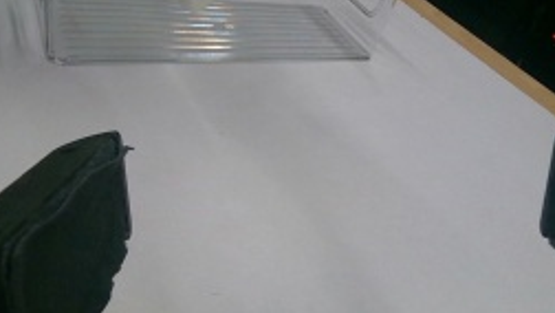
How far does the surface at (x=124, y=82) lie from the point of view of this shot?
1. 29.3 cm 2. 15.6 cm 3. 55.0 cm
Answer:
1
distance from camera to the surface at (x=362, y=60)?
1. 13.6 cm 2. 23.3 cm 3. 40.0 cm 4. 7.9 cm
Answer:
3
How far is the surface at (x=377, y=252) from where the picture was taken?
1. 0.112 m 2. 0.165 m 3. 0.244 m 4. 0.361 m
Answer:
3
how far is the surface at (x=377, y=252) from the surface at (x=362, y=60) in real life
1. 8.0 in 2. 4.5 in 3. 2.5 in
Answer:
1
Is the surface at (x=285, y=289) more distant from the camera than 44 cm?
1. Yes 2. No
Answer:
2
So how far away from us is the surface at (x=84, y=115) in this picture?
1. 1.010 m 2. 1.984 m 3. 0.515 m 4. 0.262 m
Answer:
4
